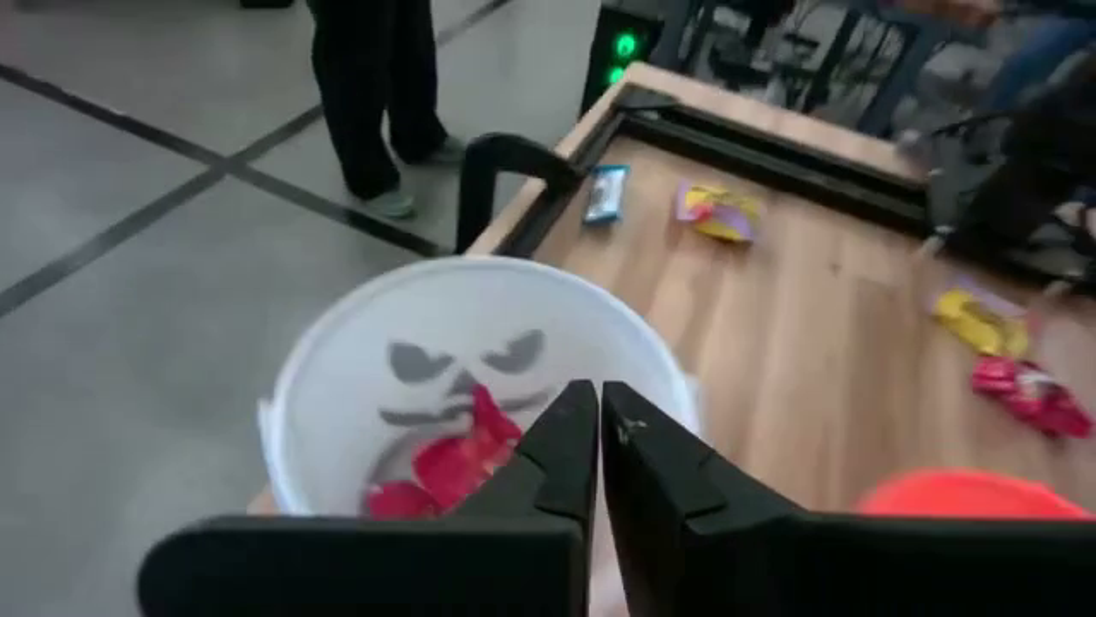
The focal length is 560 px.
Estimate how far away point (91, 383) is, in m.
1.219
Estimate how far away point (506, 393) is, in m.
0.292
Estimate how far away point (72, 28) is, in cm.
230.0
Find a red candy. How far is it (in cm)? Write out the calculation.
Position in the image: (1011, 379)
Endpoints: (1020, 419), (1048, 376)
Size in pixels = √((1048 - 1020)² + (419 - 376)²) = 51 px
Real size ≈ 3.4 cm
Distance = focal length · real size / size in pixels = 560 · 3.4 / 51 = 37.3 cm
